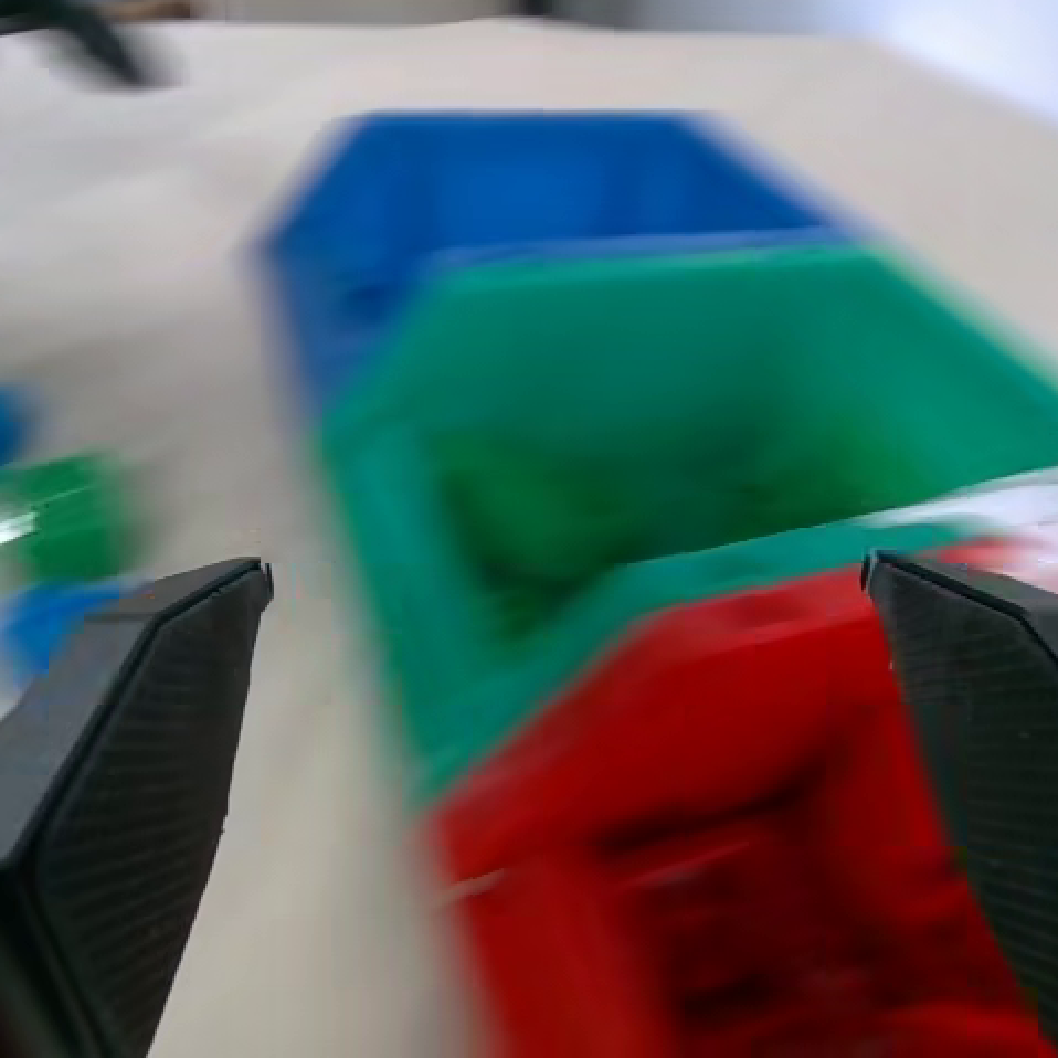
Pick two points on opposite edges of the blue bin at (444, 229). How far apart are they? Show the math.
True size ≈ 17.9 cm
Edges: (276, 284), (721, 139)
Size in pixels = √((721 − 276)² + (284 − 139)²) = 468 px
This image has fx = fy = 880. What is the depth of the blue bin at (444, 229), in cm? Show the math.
Depth = focal length × true size ÷ size in pixels = 880 × 17.9 ÷ 468 = 33.7 cm
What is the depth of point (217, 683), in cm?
8.4
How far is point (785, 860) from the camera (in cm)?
17.5
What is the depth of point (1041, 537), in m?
0.169
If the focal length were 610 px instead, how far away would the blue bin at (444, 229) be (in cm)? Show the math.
Depth = focal length × true size ÷ size in pixels = 610 × 17.9 ÷ 468 = 23.3 cm
